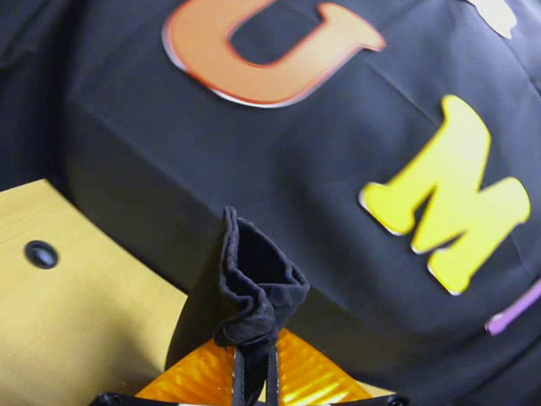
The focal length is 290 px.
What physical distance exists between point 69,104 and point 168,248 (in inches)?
12.61

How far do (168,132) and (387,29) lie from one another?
1.317 ft

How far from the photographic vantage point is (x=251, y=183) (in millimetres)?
397

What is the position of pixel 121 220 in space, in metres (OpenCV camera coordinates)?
(-0.238, 0.029, 0.409)

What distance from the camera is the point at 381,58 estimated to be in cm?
37.2

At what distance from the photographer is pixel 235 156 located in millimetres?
390

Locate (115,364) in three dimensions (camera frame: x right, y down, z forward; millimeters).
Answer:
(-175, 205, 235)

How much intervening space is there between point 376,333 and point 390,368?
0.146 meters

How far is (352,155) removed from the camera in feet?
1.309

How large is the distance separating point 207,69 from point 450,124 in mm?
396

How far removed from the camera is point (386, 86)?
382mm

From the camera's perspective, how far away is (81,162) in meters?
0.379

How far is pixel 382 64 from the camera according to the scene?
37.4 centimetres

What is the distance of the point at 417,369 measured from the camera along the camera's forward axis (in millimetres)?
487

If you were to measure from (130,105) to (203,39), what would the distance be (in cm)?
15.5

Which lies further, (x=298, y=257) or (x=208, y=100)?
(x=298, y=257)

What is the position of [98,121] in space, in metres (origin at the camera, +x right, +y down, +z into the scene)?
(-0.260, -0.145, 0.358)

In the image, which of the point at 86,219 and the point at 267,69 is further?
the point at 86,219

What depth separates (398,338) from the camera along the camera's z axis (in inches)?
19.03

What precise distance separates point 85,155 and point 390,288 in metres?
0.571
